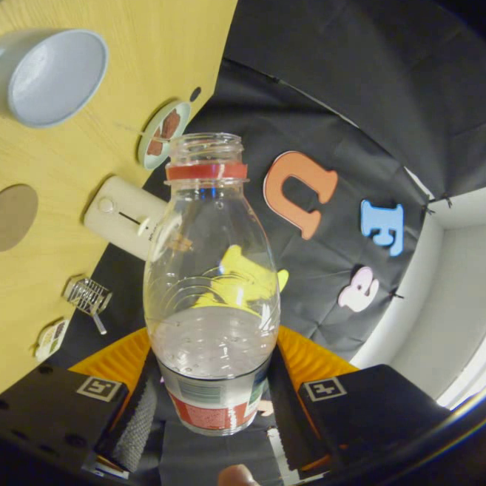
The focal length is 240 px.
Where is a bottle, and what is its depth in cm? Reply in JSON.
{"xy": [211, 281], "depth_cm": 8.8}
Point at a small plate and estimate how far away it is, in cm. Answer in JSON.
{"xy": [179, 115], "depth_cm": 54.2}
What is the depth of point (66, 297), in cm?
50.3
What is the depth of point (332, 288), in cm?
100.0
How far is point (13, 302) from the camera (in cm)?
32.5
